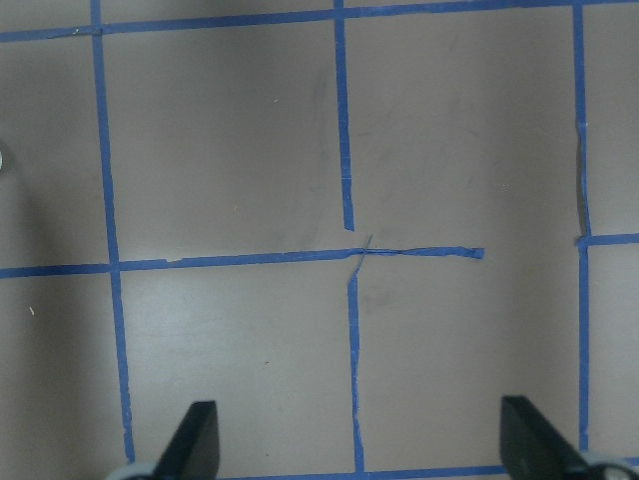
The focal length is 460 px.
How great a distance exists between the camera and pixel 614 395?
0.49 m

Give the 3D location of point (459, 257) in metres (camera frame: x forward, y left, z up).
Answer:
(0.479, -0.143, -0.018)

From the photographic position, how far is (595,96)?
0.47 m

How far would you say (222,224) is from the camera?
1.566 ft

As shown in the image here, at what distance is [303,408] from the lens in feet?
1.62

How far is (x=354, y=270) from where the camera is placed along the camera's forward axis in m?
0.48

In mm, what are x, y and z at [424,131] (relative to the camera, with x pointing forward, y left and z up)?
(470, -104, 110)

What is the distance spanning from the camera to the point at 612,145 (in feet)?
1.54

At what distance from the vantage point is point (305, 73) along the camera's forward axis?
18.32 inches

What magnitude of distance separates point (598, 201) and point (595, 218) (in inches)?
0.69

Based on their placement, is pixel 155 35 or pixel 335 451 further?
pixel 335 451

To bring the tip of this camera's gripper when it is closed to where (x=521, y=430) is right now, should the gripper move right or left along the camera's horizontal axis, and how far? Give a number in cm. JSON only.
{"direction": "right", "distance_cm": 4.4}

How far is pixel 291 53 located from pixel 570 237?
340 millimetres

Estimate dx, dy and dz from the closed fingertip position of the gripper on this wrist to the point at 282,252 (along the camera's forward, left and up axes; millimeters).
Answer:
(320, 53, 45)

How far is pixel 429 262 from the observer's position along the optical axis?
48.0 centimetres

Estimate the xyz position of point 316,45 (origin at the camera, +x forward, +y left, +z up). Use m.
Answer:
(0.463, 0.006, 0.194)

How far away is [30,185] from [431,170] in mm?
410

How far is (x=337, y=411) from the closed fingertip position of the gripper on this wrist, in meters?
0.35

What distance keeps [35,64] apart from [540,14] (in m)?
0.51

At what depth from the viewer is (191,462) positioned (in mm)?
117

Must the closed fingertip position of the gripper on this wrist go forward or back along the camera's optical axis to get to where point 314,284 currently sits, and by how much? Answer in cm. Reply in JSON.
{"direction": "forward", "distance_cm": 32.2}

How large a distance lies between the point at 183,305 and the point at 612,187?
0.46 m

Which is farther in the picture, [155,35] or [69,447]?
[69,447]

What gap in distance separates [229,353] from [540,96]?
0.41 meters
